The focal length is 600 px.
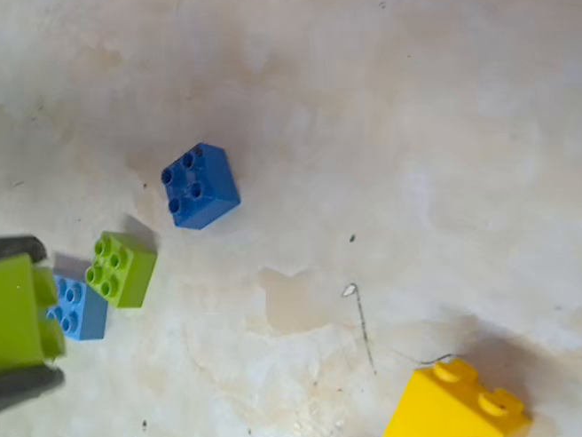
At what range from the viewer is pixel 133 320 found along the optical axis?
34.9cm

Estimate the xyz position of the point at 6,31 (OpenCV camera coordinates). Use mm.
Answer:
(-247, -151, 469)

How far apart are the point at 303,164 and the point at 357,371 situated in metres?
0.090

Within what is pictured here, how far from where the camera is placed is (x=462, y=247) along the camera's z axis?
0.252 meters

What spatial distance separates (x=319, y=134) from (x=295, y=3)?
0.068m

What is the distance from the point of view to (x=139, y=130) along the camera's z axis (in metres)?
0.361

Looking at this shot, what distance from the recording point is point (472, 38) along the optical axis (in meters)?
0.255

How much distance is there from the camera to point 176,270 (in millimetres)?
334

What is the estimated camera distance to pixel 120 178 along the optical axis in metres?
0.368

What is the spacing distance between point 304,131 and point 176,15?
0.403 ft

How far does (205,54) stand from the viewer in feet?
1.106

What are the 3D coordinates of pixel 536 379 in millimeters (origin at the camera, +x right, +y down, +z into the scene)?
(81, 50, 236)

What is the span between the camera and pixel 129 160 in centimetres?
36.4

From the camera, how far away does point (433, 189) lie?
0.853 feet

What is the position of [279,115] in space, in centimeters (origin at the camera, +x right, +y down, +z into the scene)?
(-0.8, -5.0, 30.4)
